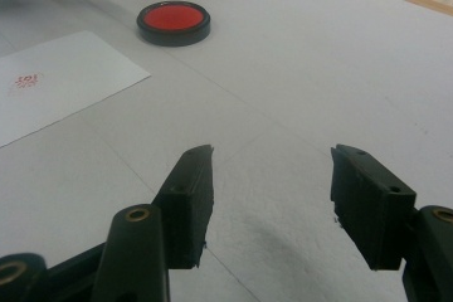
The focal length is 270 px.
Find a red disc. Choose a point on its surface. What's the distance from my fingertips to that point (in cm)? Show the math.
Where the fingertips would meet: pixel (270, 166), depth ≈ 11.2 cm
Red disc: pixel (171, 16), depth ≈ 26.0 cm
Ahead = object depth - fingertip depth = 26.0 - 11.2 = 14.8 cm
Right of the fingertips ≈ -8.2 cm
Down from the fingertips ≈ -13.4 cm
Distance = sqrt(ahead^2 + right^2 + down^2) = sqrt(14.8^2 + (-8.2)^2 + (-13.4)^2) = 21.6 cm
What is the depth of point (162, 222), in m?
0.07
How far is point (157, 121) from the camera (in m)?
0.19
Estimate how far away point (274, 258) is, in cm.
13.1
